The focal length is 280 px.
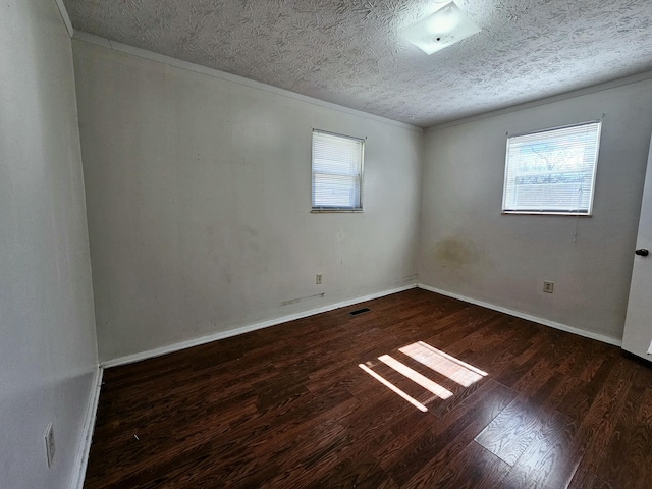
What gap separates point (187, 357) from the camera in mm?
2289

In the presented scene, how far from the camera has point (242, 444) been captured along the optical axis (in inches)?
57.8

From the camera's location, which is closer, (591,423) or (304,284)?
(591,423)

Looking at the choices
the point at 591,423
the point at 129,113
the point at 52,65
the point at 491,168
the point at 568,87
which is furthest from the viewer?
the point at 491,168

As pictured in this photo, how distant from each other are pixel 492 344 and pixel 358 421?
5.36 feet

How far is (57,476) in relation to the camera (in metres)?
1.03

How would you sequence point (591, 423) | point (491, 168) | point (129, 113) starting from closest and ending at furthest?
point (591, 423), point (129, 113), point (491, 168)

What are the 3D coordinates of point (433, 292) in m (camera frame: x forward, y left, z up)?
(4.11, -1.59, -0.72)

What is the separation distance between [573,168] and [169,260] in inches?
153

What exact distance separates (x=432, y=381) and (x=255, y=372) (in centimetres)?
131

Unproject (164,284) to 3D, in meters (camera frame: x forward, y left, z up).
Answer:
(2.30, 1.34, -0.33)

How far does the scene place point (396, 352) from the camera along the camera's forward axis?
2.41 metres

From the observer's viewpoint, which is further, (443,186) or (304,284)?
(443,186)

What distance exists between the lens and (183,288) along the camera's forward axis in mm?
2400

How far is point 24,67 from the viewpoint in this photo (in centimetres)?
102

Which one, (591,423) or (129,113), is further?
(129,113)

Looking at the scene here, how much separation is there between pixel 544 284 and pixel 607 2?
8.05 feet

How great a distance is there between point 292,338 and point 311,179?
166cm

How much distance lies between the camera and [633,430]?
158cm

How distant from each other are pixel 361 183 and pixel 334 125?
2.51 ft

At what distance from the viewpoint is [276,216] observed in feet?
9.35

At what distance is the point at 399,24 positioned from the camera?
1747 mm

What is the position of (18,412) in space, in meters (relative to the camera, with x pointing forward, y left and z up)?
(0.76, 0.84, -0.46)
